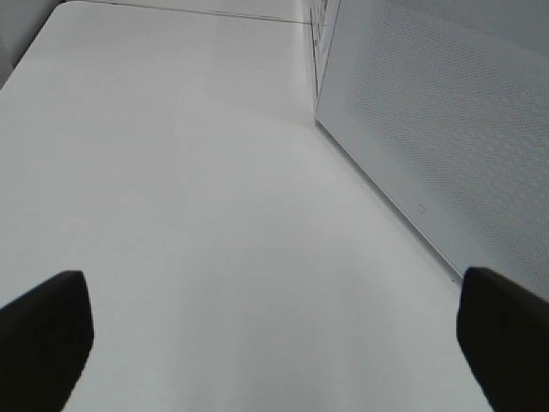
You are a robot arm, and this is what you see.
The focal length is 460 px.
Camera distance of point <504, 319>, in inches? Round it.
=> Roughly 4in.
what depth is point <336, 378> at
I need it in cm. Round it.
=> Estimated at 32cm.
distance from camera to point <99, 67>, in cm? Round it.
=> About 52cm from the camera.
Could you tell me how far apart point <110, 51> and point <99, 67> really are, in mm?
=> Around 34mm.
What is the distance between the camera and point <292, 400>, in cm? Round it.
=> It's roughly 30cm from the lens.
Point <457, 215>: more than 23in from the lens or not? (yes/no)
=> no
